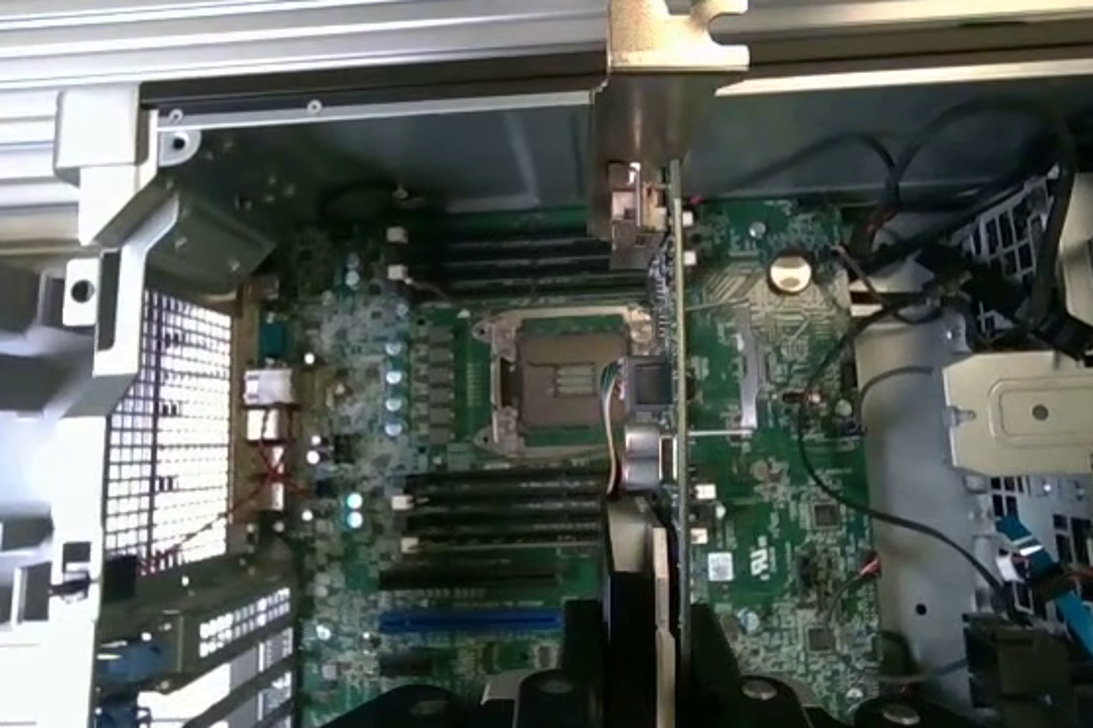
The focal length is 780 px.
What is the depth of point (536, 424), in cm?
39.2
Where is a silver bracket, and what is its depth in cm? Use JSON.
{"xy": [1029, 415], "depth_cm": 30.1}
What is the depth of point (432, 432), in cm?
39.2
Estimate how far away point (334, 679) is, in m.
0.380
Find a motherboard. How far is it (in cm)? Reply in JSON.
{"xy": [454, 346], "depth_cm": 40.3}
